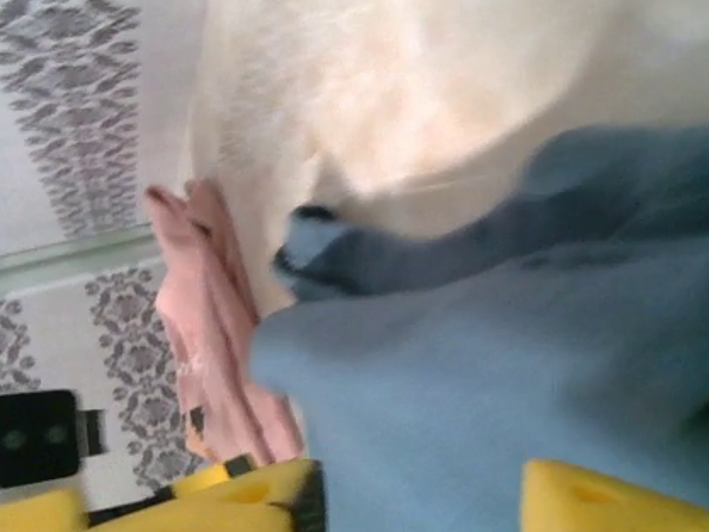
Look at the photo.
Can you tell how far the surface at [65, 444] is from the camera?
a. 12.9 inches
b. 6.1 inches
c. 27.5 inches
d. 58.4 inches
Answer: a
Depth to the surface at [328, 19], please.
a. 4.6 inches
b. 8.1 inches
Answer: b
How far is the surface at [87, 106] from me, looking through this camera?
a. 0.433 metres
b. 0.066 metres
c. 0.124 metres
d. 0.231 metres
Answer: a
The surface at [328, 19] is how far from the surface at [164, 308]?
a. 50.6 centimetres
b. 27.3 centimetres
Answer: a
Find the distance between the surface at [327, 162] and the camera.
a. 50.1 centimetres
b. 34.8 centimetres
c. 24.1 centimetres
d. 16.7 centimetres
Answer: c
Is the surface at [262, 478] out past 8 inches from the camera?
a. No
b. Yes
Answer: a
